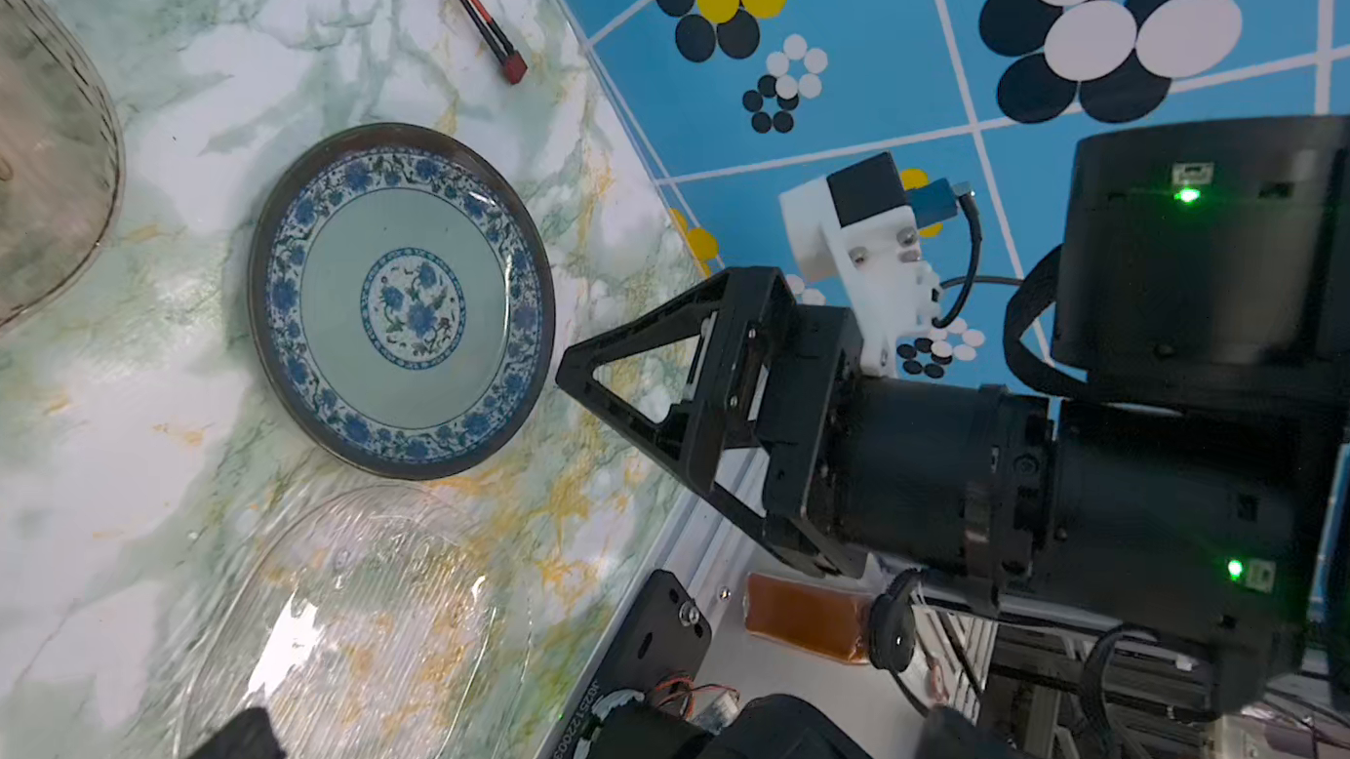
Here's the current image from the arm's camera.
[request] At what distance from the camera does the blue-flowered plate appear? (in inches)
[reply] 12 inches.
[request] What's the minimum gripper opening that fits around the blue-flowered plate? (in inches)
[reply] 6 inches.
